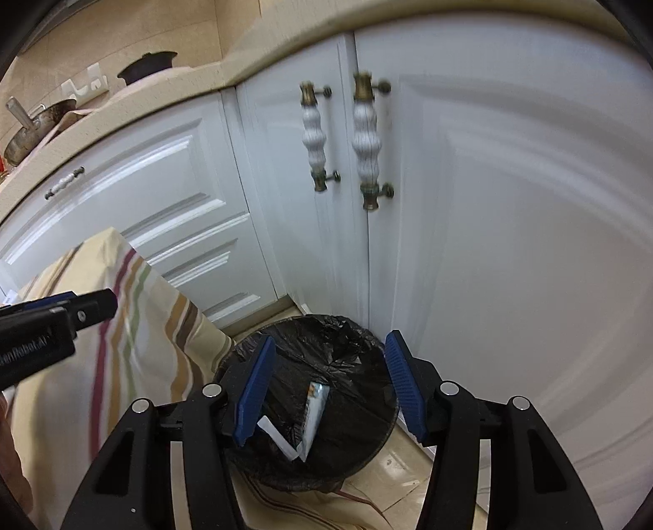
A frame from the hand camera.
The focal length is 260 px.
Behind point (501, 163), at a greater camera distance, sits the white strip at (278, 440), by 207 mm.
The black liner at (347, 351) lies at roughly 407 mm from the camera.
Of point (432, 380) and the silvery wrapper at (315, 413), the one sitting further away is the silvery wrapper at (315, 413).
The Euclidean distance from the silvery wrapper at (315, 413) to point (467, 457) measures 361 mm.
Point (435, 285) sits 218 mm from the camera.
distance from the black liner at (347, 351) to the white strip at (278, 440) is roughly 189 mm
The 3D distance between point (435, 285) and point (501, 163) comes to 129 mm.
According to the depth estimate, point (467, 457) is 43 mm from the camera.
